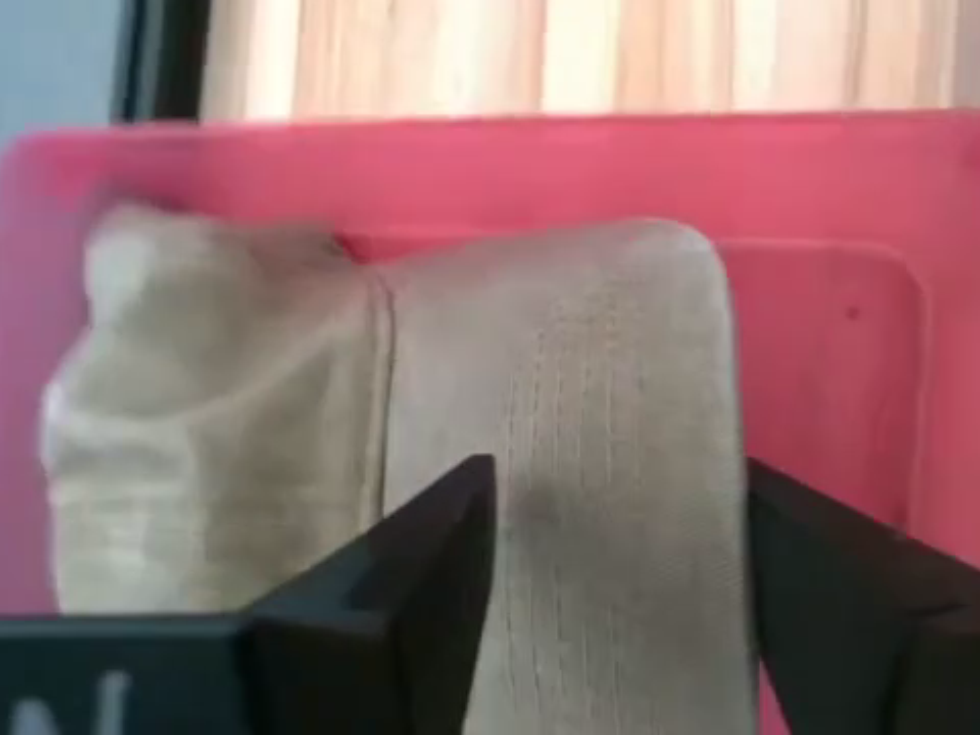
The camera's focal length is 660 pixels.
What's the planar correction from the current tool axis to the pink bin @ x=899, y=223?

Move 8.0 cm to the right and 3.4 cm up to align with the pink bin.

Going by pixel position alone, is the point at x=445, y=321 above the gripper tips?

Yes.

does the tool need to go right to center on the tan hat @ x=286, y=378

no

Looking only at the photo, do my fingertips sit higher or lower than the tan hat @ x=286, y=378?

In the photo, the fingertips appear lower than the tan hat @ x=286, y=378.

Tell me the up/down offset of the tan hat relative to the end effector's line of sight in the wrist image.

0.4 cm up relative to the gripper axis.

